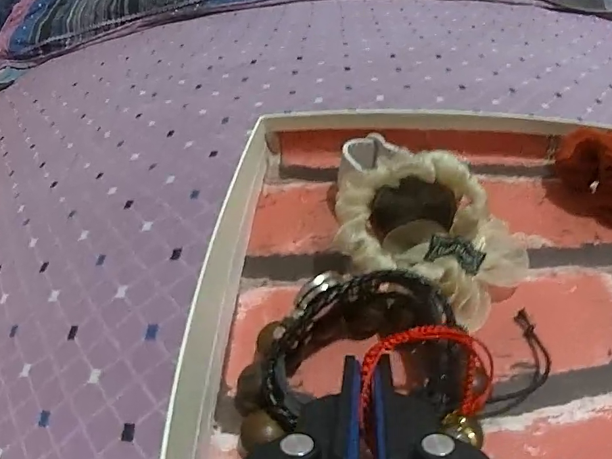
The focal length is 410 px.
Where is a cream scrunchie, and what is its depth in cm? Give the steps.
Position in the image: (499, 269)
Edges: (338, 177), (524, 275)
Apparent size = sqrt((524 - 338)^2 + (275 - 177)^2) = 210 px
Real size ≈ 9.8 cm
Depth = focal length * real size / apparent size = 410 * 9.8 / 210 = 19.1 cm
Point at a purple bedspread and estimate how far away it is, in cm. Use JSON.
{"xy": [54, 171], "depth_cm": 28.8}
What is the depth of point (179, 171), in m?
0.27
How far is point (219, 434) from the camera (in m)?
0.14
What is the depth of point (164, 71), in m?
0.44
